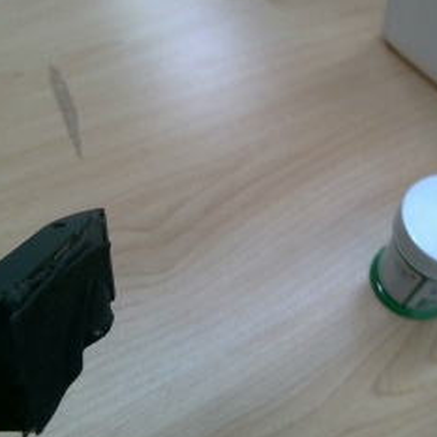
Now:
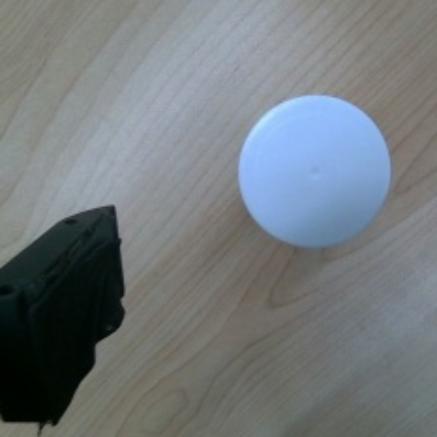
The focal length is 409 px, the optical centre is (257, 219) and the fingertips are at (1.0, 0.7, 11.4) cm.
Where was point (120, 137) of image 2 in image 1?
[276, 222]
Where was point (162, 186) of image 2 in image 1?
[298, 262]
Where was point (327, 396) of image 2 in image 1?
out of view
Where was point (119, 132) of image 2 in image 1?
[275, 218]
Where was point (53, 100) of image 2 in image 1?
[235, 188]
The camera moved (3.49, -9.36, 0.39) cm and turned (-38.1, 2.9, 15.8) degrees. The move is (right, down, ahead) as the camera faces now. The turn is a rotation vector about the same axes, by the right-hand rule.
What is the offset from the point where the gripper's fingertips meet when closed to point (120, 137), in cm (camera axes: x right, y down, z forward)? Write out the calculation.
Same point in image 1: (276, 222)
Lens distortion: small
With the camera's turn undone = (276, 222) rotated by (38.1, -2.9, -15.8) degrees = (212, -96)
Disparity in y = -96 - 137 = -233 px
Pixels from centre = -96 - 219 = -315 px
Depth = (focal length × move down - pixels from centre × move ahead) / disparity = (409 × (-9.36) - (-315) × 0.39) / (-233) = (-3828.24 - (-122.85)) / (-233) = -3705.39 / (-233) = 15.9 cm
Right of the camera = (x - centre x) × depth / focal length = (120 - 257) × 15.9 / 409 = -5.3 cm
Down from the camera = (y - centre y) × depth / focal length = (137 - 219) × 15.9 / 409 = -3.2 cm
Offset = (right, down, depth) - fingertips = (-5.3, -3.2, 15.9) - (1.0, 0.7, 11.4) = (-6.3, -3.9, 4.5) cm
Between the fingers? no
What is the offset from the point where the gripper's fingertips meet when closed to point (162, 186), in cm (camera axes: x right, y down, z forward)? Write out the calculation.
Same point in image 1: (298, 262)
Lens distortion: small
With the camera's turn undone = (298, 262) rotated by (38.1, -2.9, -15.8) degrees = (251, -46)
Disparity in y = -46 - 186 = -232 px
Pixels from centre = -46 - 219 = -265 px
Depth = (focal length × move down - pixels from centre × move ahead) / disparity = (409 × (-9.36) - (-265) × 0.39) / (-232) = (-3828.24 - (-103.35)) / (-232) = -3724.89 / (-232) = 16.1 cm
Right of the camera = (x - centre x) × depth / focal length = (162 - 257) × 16.1 / 409 = -3.7 cm
Down from the camera = (y - centre y) × depth / focal length = (186 - 219) × 16.1 / 409 = -1.3 cm
Offset = (right, down, depth) - fingertips = (-3.7, -1.3, 16.1) - (1.0, 0.7, 11.4) = (-4.7, -2.0, 4.7) cm
Between the fingers? no
